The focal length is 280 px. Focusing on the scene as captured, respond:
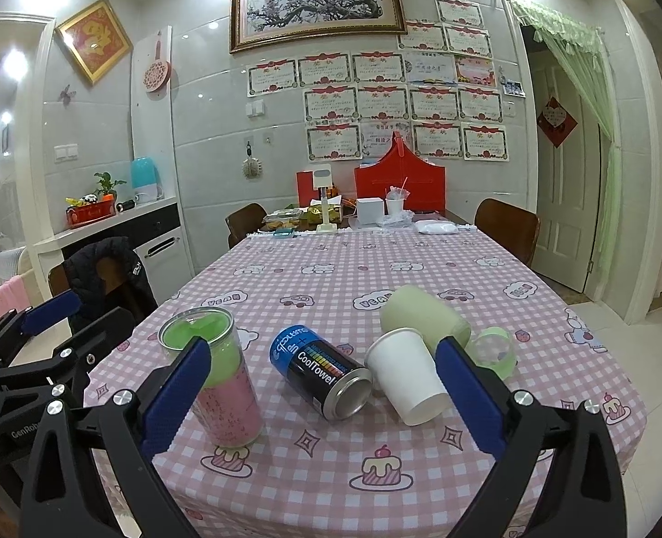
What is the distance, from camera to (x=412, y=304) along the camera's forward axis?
341 millimetres

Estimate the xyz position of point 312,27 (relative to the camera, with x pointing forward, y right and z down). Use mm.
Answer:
(1074, -83, -1265)

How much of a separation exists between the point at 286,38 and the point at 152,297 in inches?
56.85

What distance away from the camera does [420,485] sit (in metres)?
0.18

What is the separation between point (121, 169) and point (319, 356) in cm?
175.9

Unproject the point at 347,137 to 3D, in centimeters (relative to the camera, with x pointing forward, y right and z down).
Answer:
(131.5, 8.5, -66.0)

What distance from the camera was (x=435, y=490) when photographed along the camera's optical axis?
0.17 m

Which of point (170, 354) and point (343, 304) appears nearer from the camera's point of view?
point (170, 354)

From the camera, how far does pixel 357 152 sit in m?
1.34

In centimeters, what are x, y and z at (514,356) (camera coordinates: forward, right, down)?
(26.4, 21.2, 10.2)

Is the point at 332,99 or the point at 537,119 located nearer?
the point at 332,99

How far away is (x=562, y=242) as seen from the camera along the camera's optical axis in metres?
1.76

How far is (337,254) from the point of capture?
2.467ft

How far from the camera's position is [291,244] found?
86.2cm

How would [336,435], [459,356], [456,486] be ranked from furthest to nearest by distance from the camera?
[336,435]
[456,486]
[459,356]

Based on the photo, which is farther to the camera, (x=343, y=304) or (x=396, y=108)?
(x=396, y=108)

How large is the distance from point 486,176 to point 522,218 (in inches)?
24.86

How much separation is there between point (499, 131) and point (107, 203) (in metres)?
2.04

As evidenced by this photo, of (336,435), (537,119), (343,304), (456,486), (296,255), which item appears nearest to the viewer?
(456,486)

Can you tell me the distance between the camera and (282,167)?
1.40 m

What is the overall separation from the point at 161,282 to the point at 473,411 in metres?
1.61

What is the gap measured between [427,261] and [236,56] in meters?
1.47

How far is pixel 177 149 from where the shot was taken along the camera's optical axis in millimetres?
1399
